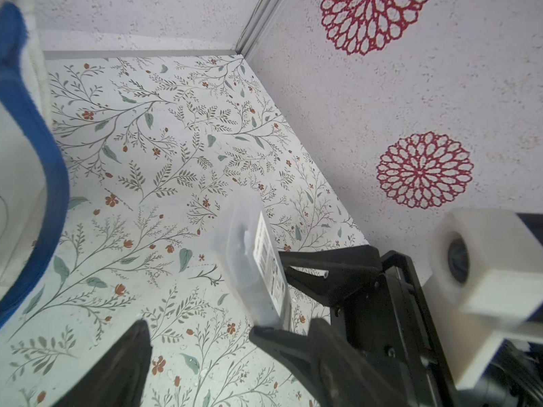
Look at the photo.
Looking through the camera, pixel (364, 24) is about 52.3 cm away.
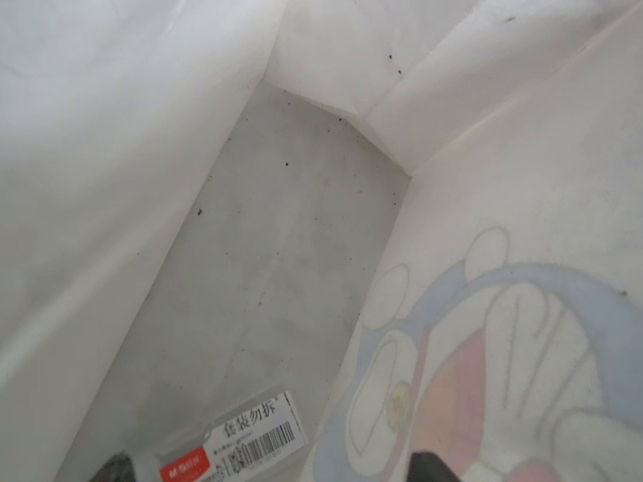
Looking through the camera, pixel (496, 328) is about 13.7 cm away.
